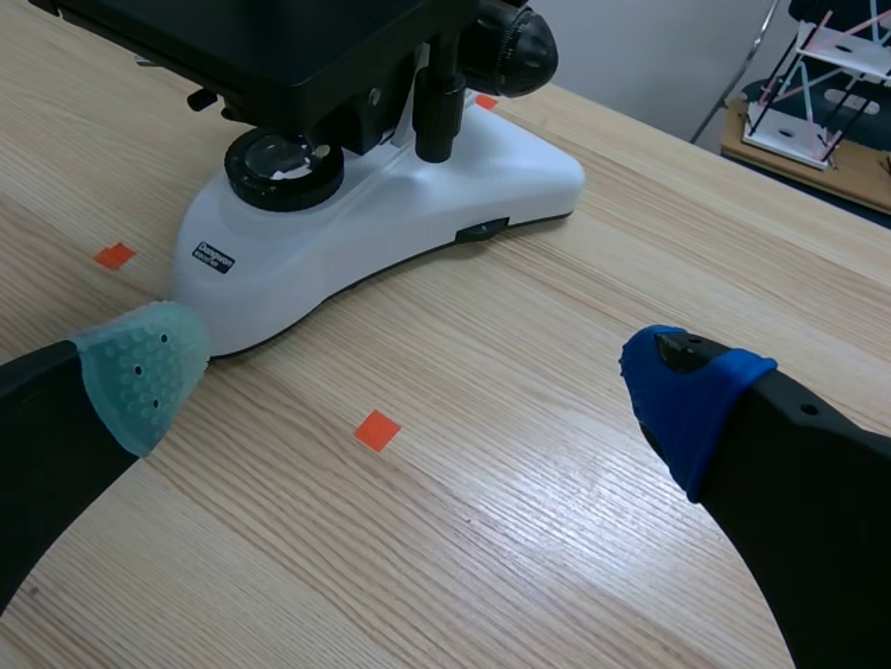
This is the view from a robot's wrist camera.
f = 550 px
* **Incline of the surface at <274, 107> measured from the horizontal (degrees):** 81°
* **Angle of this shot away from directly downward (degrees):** 34°
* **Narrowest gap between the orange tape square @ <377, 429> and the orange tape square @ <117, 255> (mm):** 196 millimeters
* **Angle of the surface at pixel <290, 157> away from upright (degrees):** 86°
